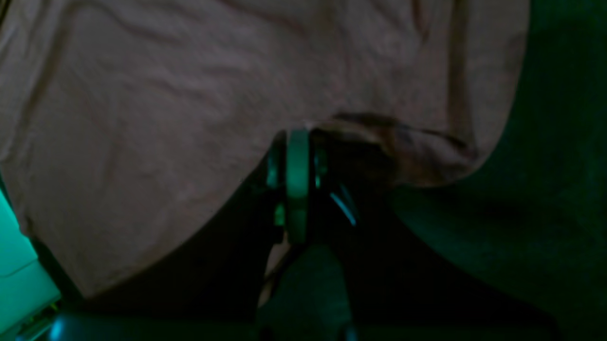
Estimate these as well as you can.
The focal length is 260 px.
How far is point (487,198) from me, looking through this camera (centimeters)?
~11 centimeters.

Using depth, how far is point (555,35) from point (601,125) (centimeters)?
~3 centimeters.

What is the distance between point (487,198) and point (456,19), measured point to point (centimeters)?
~7 centimeters.

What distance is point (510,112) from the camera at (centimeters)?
~9 centimeters.

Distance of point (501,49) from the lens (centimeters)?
~9 centimeters.

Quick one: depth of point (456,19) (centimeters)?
~9 centimeters.

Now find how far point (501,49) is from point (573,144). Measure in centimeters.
~4 centimeters.

